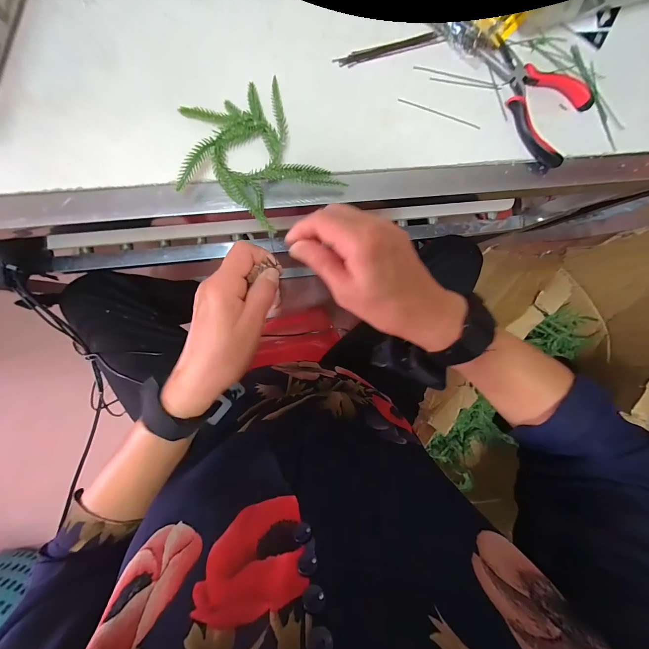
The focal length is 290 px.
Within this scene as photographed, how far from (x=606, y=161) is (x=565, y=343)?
0.881 m

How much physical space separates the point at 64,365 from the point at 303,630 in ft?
4.639

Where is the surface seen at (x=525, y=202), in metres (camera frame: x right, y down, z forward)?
(0.374, -0.228, 0.552)

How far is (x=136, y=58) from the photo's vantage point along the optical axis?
0.261 metres

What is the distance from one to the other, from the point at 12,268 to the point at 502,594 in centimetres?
62.1

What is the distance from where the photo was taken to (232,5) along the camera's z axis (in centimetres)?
27.2

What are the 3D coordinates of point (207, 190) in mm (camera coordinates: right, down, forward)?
(-119, -136, 295)

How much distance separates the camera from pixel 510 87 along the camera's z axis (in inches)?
12.36

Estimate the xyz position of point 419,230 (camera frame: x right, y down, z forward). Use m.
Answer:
(0.174, -0.173, 0.540)

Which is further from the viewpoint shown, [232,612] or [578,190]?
[578,190]

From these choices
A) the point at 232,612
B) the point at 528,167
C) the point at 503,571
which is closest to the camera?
the point at 232,612

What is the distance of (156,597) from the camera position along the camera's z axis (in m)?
0.164

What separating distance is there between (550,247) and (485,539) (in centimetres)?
76.7

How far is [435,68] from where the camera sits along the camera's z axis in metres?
0.304

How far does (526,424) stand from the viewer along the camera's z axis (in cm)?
24.7

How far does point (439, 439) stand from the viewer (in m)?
1.086

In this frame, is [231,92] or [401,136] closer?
[231,92]

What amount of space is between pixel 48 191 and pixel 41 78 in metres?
0.095

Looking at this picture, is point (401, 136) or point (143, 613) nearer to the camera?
point (143, 613)

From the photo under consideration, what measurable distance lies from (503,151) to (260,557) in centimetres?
42.5

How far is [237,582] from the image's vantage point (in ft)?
0.542

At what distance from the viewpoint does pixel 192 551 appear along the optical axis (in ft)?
0.599

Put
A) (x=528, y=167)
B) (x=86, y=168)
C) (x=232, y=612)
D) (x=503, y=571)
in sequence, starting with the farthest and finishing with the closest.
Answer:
(x=528, y=167)
(x=86, y=168)
(x=503, y=571)
(x=232, y=612)
